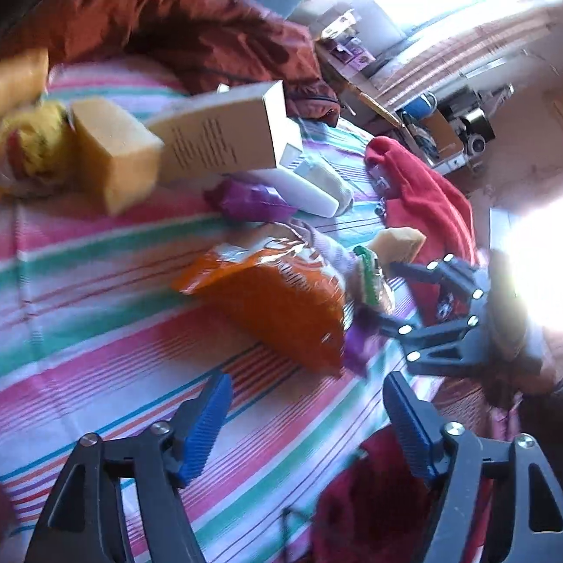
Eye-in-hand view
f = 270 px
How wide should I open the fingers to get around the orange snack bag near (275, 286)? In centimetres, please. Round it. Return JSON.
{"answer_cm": 9}

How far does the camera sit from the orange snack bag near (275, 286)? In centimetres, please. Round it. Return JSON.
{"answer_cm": 14}

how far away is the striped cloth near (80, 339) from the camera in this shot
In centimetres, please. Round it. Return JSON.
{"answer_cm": 10}

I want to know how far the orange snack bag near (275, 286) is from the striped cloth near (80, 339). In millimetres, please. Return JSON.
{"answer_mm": 115}

